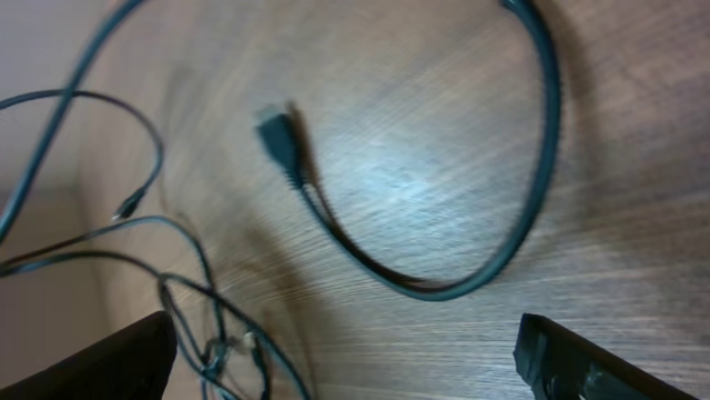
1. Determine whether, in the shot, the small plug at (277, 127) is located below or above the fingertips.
Above.
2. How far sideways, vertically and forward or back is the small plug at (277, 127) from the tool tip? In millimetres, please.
43 millimetres left, 23 millimetres up, 134 millimetres forward.
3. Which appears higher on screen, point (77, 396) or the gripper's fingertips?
The gripper's fingertips.
